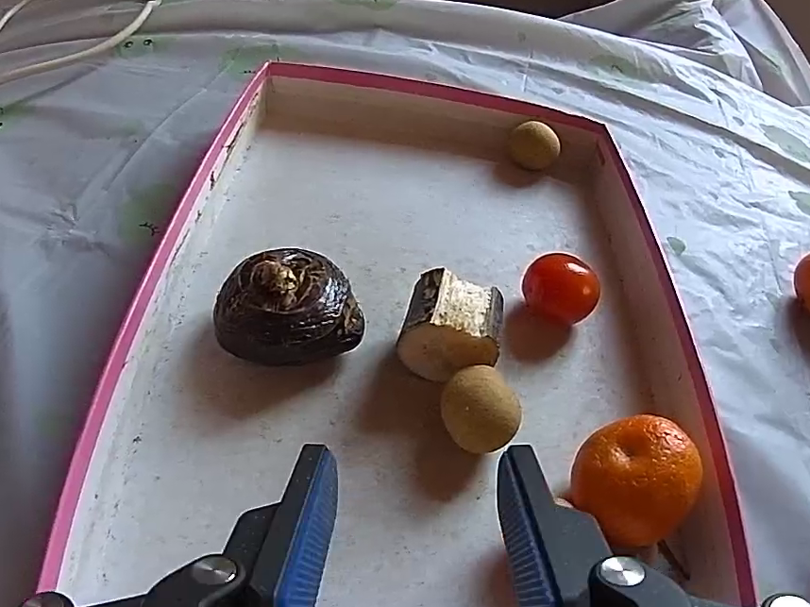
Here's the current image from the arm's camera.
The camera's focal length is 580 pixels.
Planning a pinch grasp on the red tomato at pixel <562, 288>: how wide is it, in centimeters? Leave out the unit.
3.0
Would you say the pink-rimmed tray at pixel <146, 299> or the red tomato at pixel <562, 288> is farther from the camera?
red tomato
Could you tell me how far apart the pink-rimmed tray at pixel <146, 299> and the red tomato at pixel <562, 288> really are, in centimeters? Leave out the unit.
14.5
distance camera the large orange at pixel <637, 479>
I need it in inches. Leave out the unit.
5.9
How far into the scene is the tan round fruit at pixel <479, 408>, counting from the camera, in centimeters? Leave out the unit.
16.9
